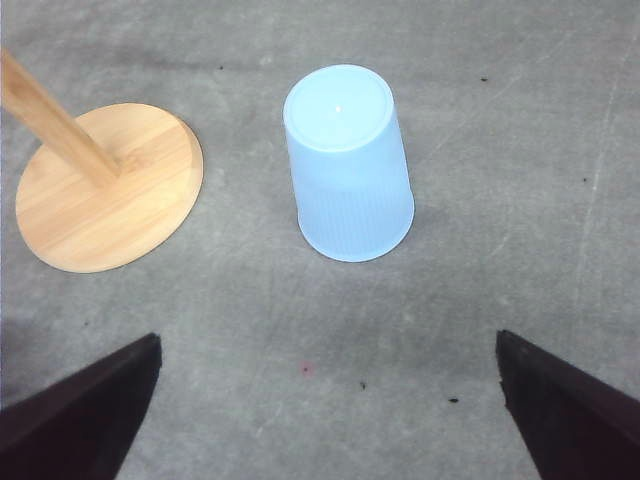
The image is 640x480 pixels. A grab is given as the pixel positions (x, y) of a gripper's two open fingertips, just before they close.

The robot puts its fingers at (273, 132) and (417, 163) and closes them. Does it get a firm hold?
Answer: Yes

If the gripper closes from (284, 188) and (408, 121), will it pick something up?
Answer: Yes

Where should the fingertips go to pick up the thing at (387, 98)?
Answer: [[274, 168], [417, 141]]

